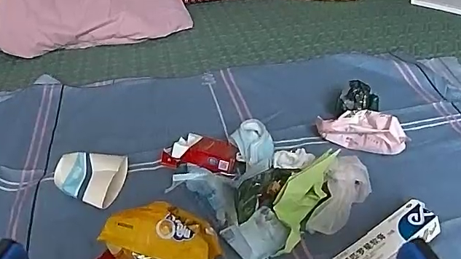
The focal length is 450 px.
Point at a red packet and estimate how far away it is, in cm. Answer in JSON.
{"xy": [204, 153], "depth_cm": 60.5}
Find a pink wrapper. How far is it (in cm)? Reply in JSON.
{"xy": [364, 131], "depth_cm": 61.5}
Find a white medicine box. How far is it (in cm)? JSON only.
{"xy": [386, 245], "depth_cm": 44.6}
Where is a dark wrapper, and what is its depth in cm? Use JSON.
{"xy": [357, 94], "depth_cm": 67.8}
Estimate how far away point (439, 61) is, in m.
0.862
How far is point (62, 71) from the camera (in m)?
0.957
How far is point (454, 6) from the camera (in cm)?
116.3
